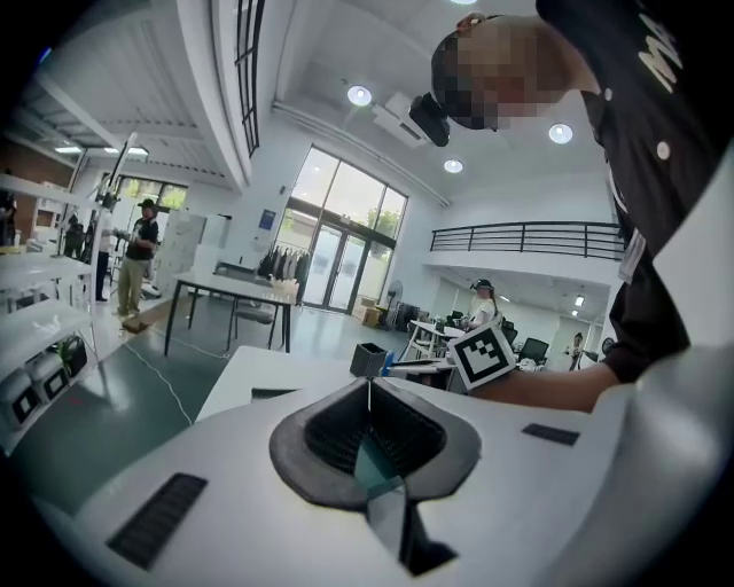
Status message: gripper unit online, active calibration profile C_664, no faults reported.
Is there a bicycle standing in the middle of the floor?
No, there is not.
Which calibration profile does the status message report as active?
The active calibration profile is C_664.
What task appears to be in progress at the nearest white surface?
Handling small items on a tabletop.
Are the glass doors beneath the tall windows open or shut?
The glass doors appear to be shut.
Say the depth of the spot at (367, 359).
1.9ft.
